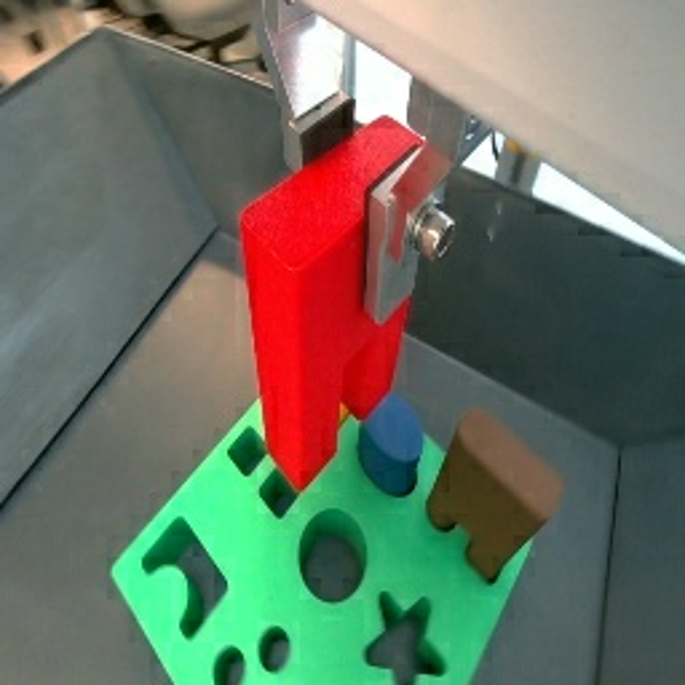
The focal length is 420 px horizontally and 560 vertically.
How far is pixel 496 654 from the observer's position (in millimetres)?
331

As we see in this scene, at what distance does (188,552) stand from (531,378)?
34.9 centimetres

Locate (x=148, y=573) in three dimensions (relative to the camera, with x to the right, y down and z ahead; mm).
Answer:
(-140, 130, 311)

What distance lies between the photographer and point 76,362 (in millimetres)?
421

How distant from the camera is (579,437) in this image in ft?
1.36

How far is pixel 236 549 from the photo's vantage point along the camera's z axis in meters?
0.32

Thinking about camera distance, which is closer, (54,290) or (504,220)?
(504,220)

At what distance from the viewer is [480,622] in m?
0.30

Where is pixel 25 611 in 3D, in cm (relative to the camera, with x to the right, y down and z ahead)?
(-25.4, 16.6, 34.1)

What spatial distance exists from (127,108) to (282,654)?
46.4 centimetres

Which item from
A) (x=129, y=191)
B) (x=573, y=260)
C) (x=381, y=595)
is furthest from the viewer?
(x=129, y=191)

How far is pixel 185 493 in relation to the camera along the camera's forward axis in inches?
13.20

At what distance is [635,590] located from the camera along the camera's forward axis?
0.33 meters

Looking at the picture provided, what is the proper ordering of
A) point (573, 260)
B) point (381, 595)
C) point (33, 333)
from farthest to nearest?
1. point (33, 333)
2. point (573, 260)
3. point (381, 595)

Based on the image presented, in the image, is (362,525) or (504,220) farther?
(504,220)

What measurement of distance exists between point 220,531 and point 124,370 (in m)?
0.20

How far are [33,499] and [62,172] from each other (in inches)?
9.76

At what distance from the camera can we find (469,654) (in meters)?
0.29

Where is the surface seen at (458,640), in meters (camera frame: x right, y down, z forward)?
(0.087, 0.157, 0.291)

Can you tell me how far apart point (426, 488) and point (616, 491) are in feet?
0.66

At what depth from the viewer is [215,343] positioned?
1.509ft

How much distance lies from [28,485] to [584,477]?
1.728 ft
